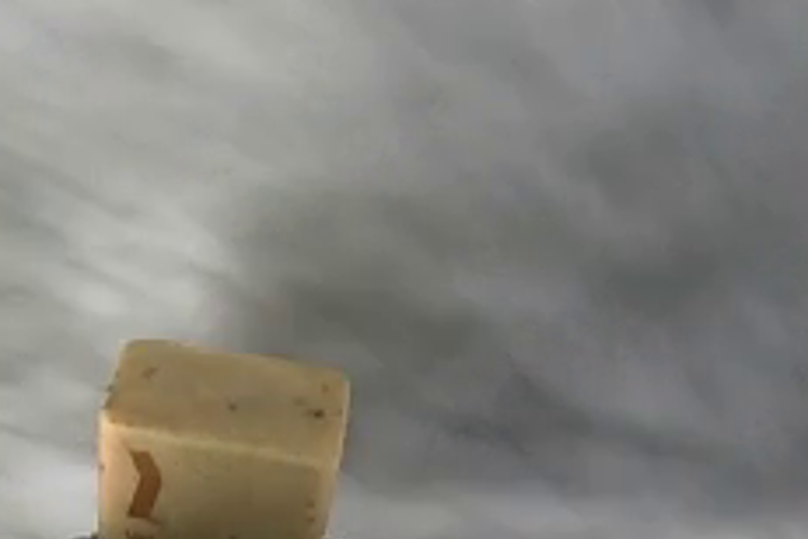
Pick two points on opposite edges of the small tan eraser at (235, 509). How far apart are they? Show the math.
Real size: about 2.1 cm
Opposite edges: (103, 486), (327, 526)
Apparent size = sqrt((327 - 103)^2 + (526 - 486)^2) = 228 px
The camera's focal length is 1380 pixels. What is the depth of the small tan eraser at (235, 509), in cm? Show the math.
Distance from the camera = focal length * real size / apparent size = 1380 * 2.1 / 228 = 12.7 cm
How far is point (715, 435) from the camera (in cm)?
15.1
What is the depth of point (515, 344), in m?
0.146
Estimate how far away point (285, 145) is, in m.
0.135
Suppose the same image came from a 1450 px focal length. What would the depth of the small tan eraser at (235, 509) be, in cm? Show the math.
Distance from the camera = focal length * real size / apparent size = 1450 * 2.1 / 228 = 13.4 cm
